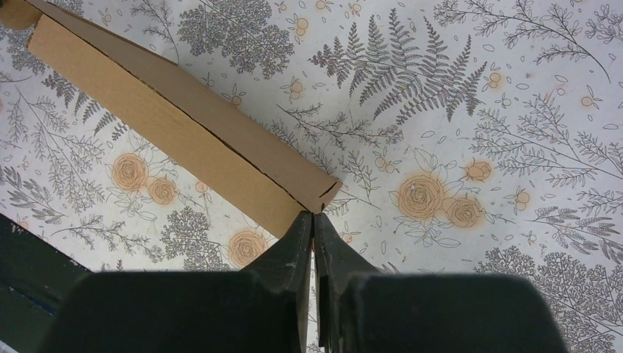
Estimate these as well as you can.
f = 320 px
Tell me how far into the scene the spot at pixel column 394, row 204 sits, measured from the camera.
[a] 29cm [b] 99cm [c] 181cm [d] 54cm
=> [a]
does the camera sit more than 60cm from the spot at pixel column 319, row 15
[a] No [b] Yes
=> [a]
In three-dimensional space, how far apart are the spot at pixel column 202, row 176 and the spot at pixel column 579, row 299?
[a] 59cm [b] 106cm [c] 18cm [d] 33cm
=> [d]
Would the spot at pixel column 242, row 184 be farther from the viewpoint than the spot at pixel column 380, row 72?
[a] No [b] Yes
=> [a]
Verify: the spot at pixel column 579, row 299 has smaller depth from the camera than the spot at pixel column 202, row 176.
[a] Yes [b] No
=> [b]
